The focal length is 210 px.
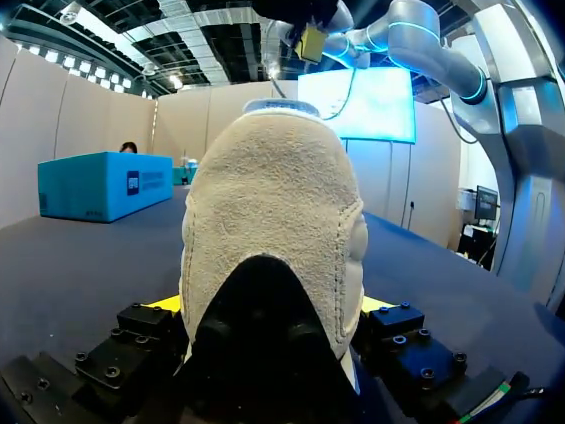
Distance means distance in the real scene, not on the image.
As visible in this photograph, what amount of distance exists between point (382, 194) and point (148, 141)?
9.653 feet

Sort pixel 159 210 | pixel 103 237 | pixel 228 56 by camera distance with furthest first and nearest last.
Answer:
1. pixel 228 56
2. pixel 159 210
3. pixel 103 237

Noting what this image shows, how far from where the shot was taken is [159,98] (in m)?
2.208

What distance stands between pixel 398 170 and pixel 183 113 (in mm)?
2637

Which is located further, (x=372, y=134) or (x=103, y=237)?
(x=372, y=134)

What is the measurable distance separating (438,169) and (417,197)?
47.6 cm

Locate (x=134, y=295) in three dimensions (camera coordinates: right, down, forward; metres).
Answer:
(-0.124, 0.071, 0.136)

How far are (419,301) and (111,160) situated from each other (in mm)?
517

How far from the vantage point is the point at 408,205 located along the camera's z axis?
2155 millimetres

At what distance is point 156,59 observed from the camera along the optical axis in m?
3.834

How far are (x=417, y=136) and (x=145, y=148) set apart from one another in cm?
339.0

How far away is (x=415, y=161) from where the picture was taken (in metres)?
2.057

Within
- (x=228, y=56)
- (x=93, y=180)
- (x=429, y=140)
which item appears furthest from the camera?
(x=228, y=56)

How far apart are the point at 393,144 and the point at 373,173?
448mm

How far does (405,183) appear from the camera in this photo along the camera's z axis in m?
2.119

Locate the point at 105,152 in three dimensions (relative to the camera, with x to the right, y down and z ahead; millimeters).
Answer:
(-329, -113, 281)

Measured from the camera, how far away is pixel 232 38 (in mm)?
3544

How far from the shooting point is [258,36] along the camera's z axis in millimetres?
3457

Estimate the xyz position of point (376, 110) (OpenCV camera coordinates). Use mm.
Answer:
(748, -796, 1413)

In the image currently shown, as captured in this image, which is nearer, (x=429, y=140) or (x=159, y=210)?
(x=159, y=210)

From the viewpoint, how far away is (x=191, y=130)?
2237 mm

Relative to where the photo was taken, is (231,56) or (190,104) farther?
(231,56)

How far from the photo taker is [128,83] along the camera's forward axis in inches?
153.35
